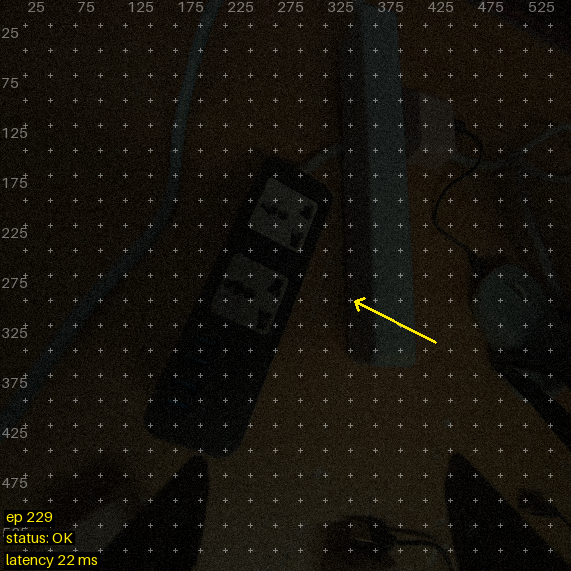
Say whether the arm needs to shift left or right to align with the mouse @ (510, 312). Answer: From what I can see, right.
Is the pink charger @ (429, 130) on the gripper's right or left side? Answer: Right for the pink charger @ (429, 130).
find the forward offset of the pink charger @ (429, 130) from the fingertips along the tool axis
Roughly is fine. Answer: 0.18 m along the approach axis.
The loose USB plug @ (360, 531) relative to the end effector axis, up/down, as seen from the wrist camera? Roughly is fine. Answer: Moving 0.13 m down aligns it.
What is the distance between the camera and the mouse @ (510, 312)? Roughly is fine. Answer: I'd estimate 0.24 m.
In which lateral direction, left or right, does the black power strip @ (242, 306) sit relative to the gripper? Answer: Hmm, left.
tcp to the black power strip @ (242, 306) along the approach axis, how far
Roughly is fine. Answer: About 0.09 m along the axis.
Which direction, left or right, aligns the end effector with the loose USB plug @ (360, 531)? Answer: Pretty sure it's right.
